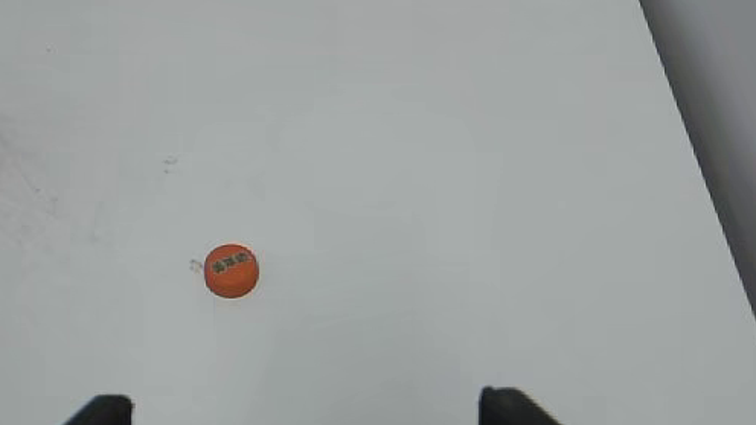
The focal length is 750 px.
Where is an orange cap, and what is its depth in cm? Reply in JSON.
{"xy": [230, 262], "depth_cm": 39.8}
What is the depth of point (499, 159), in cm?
48.2
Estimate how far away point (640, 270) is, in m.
0.436
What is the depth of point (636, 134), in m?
0.505
